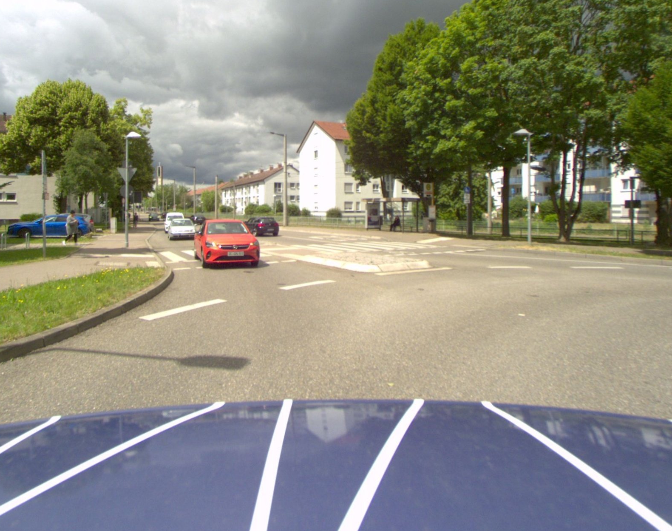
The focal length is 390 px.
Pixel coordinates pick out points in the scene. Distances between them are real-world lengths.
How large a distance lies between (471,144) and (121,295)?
17806 mm

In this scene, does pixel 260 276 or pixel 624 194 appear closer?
pixel 260 276

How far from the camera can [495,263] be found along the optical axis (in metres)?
14.2

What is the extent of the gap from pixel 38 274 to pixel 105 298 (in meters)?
3.98

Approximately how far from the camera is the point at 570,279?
11.0m

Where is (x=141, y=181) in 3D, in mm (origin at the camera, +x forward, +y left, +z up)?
(48218, 26283, 11110)

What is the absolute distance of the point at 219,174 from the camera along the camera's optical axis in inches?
2021

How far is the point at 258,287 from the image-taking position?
28.8ft

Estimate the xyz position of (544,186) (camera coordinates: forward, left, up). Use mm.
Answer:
(53878, -27069, 10634)

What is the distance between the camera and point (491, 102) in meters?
20.4

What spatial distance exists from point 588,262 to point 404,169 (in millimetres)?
13875

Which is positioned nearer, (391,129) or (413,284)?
(413,284)

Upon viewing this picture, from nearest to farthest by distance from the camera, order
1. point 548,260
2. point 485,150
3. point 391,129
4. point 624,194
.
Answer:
point 548,260 < point 485,150 < point 391,129 < point 624,194

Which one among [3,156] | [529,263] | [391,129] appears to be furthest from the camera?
[3,156]

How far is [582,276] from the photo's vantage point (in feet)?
37.8

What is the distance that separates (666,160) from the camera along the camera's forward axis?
46.3 feet

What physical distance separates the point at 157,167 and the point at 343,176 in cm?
3424

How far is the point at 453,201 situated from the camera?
38925 mm

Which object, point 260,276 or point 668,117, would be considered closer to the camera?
point 260,276

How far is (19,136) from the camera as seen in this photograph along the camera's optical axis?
91.2 feet

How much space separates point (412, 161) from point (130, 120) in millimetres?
42156

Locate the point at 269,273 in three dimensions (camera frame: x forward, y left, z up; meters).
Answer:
(11.17, 1.97, -0.21)

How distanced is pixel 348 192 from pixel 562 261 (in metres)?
42.3
